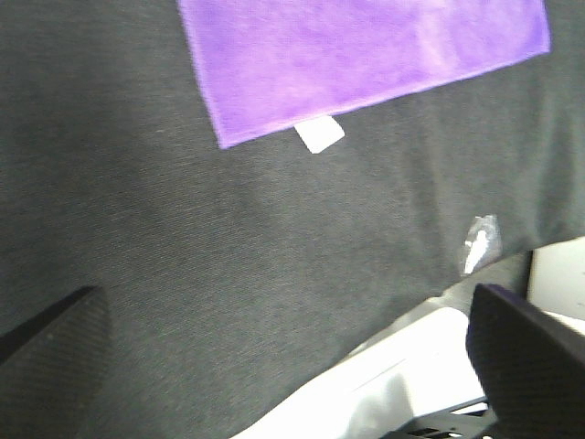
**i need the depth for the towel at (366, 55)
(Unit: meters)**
0.314 meters, roughly.

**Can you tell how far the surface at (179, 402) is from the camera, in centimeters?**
Roughly 26.2 centimeters from the viewpoint.

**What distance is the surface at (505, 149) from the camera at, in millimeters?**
It's about 391 millimeters away.

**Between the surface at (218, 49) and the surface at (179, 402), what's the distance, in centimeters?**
Somewhere around 20.5 centimeters.

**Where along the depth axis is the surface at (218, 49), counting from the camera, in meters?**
It's 0.263 meters away.

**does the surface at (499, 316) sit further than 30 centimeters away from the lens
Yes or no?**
no

